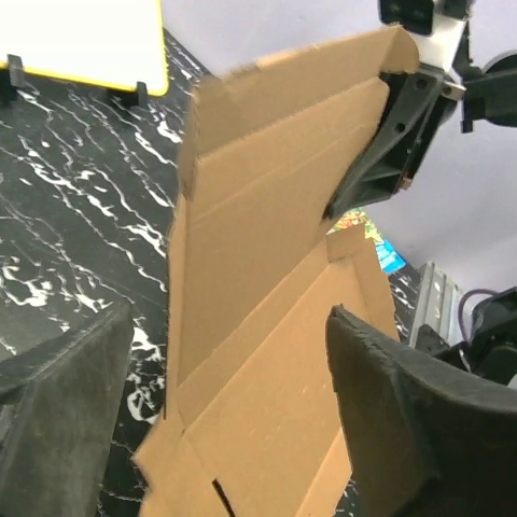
<question>Distance, please: fingertips to the shallow brown cardboard paper box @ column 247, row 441.
A: 0.08 m
B: 0.11 m
C: 0.16 m</question>
<answer>C</answer>
